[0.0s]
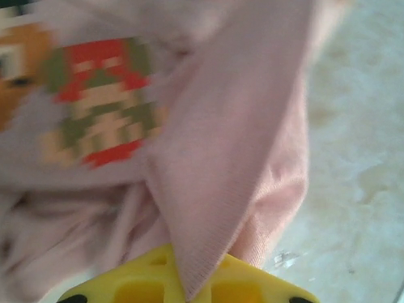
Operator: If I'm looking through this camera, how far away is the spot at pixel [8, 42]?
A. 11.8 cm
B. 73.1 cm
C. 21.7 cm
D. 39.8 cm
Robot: C. 21.7 cm
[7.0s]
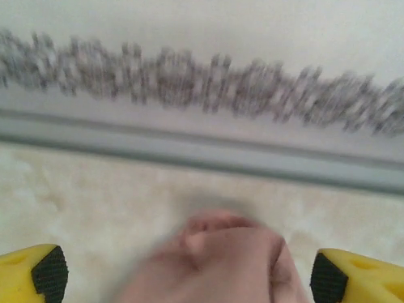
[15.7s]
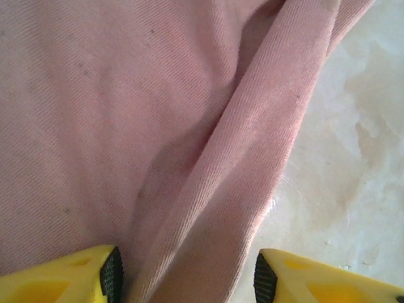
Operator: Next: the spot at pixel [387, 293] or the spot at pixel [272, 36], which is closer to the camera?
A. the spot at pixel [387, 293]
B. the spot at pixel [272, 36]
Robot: A. the spot at pixel [387, 293]
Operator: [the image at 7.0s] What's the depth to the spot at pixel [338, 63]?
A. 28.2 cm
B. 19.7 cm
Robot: B. 19.7 cm
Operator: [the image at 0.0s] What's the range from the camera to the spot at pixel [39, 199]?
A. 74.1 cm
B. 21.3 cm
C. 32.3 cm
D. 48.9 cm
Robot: B. 21.3 cm
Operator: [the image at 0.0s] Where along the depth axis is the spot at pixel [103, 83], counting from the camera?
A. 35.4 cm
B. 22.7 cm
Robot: B. 22.7 cm
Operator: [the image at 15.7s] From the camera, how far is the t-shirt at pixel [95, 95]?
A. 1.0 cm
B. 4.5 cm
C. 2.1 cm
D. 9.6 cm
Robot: D. 9.6 cm
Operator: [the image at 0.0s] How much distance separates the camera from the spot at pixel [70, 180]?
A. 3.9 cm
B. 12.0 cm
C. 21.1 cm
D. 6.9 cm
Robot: C. 21.1 cm
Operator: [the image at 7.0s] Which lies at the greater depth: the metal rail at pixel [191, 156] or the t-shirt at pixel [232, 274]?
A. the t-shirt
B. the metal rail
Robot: B. the metal rail
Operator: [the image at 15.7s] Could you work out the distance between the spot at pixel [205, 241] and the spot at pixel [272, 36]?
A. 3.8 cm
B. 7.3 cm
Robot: B. 7.3 cm
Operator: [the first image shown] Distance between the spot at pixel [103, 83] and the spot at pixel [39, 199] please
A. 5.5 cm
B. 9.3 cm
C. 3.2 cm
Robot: B. 9.3 cm
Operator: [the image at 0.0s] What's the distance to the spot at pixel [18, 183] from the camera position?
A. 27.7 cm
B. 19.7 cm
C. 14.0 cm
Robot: B. 19.7 cm
